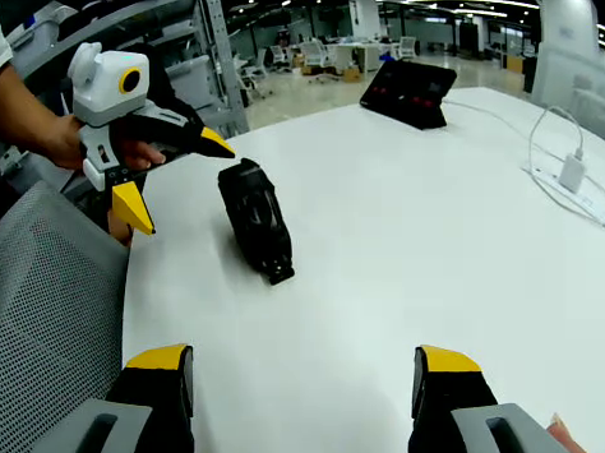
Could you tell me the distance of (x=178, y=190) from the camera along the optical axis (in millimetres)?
413

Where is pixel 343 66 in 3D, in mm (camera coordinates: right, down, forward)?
(620, -2367, 3484)

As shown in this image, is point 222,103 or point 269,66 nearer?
point 222,103

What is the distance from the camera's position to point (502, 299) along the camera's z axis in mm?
181

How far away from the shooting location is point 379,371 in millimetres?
163

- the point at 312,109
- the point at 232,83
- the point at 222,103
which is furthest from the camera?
the point at 312,109

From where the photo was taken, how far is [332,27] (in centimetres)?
471.9

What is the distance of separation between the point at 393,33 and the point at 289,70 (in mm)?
2460

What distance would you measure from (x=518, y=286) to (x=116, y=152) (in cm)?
38.4

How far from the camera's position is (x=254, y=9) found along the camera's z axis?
4305 millimetres

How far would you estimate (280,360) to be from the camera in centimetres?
18.0

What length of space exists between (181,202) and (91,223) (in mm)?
145

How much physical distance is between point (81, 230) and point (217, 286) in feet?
0.682

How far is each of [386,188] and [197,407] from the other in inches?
11.81

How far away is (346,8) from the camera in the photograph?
4429mm

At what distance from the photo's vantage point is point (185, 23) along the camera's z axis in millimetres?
1410

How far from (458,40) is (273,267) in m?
6.589

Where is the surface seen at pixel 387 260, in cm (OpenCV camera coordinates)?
(7.7, 3.2, 23.5)

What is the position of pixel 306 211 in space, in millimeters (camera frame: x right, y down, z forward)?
(5, -17, 304)

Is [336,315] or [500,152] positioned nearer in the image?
[336,315]

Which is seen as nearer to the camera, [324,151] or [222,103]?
[324,151]

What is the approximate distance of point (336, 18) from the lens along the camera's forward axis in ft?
15.016

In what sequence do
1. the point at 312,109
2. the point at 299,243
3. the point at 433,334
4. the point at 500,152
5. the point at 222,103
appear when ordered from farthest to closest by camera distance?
the point at 312,109 > the point at 222,103 > the point at 500,152 > the point at 299,243 > the point at 433,334
